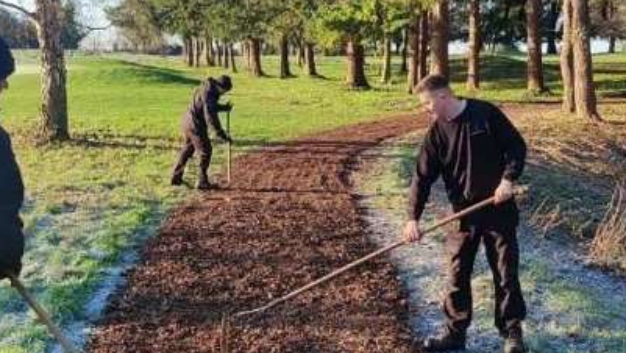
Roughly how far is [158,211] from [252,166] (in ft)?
12.2

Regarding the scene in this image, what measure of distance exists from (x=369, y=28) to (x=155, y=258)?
927 inches

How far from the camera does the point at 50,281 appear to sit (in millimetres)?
7667

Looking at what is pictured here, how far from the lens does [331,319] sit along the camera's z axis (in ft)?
22.3

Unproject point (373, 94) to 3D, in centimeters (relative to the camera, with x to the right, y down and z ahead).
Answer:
(227, -305, 3179)

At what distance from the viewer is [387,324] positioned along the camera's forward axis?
6.68m

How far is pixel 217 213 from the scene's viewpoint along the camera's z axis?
423 inches

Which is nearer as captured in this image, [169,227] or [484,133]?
[484,133]

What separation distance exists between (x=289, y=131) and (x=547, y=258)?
1096 centimetres

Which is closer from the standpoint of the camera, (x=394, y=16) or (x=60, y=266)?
(x=60, y=266)

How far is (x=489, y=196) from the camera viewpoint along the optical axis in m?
5.86

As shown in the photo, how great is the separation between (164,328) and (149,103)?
2169 cm

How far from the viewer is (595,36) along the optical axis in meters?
65.4

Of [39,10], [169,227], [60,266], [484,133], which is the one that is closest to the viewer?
[484,133]

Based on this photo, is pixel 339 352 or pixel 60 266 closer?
pixel 339 352

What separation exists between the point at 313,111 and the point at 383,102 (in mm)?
4059

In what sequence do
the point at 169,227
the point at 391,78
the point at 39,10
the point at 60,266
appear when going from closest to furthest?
the point at 60,266
the point at 169,227
the point at 39,10
the point at 391,78

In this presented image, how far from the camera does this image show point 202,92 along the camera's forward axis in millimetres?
12171

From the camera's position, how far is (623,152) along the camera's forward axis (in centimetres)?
1722

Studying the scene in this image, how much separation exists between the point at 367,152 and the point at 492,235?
10592mm

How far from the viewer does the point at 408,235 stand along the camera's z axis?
19.5ft

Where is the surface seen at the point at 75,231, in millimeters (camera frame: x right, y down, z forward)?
(-2703, 632, 9677)

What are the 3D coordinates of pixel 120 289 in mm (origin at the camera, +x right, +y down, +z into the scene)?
(-1713, 1010, 7570)
